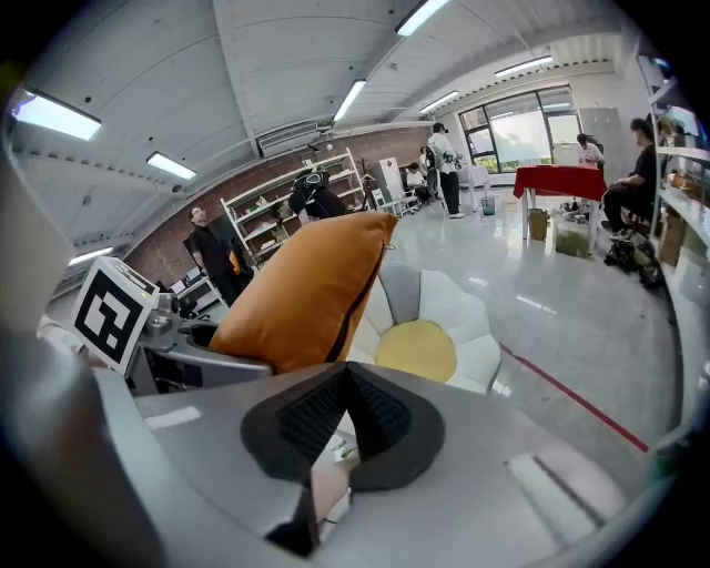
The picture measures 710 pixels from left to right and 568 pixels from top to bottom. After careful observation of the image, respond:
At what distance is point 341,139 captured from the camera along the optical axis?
360.5cm

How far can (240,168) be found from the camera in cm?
305.3

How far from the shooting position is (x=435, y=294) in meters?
0.780

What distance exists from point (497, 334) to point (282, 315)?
111.5 centimetres

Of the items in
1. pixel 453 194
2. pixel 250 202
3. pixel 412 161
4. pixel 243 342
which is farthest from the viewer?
pixel 412 161

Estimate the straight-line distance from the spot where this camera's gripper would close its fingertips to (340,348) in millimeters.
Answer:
59

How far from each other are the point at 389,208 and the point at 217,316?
15.058ft

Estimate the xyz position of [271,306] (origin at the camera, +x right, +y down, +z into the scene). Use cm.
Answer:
(-7.7, 2.5, 15.2)

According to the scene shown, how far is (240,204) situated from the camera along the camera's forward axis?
3162 millimetres

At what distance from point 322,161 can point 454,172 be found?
2.743m

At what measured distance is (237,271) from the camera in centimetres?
264.5

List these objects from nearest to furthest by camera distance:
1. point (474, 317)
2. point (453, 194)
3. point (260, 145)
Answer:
point (474, 317), point (453, 194), point (260, 145)

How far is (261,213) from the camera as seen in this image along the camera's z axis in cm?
337.4

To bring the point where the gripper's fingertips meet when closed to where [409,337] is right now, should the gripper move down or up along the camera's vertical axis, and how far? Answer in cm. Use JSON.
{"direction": "down", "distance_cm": 21.6}

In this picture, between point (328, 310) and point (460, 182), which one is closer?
point (328, 310)

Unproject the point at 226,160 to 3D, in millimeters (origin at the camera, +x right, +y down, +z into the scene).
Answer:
(-2762, -2674, 2717)

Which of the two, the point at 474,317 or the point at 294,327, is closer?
the point at 294,327

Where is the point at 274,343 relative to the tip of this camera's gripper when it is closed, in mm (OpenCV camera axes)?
(-63, 4, 33)

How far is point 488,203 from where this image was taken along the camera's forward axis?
2.117 meters

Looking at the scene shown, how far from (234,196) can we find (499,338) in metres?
4.938

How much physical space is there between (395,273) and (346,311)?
734 mm

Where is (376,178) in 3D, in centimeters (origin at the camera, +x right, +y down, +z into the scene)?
(68.4, -276.6, 407.5)

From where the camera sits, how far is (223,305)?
10.474ft

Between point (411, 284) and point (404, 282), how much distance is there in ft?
0.124

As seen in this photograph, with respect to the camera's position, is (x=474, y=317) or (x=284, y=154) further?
(x=284, y=154)

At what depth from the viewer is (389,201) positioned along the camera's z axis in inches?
160.71

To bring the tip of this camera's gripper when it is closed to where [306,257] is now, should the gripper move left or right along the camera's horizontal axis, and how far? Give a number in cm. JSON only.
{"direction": "left", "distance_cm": 4.0}
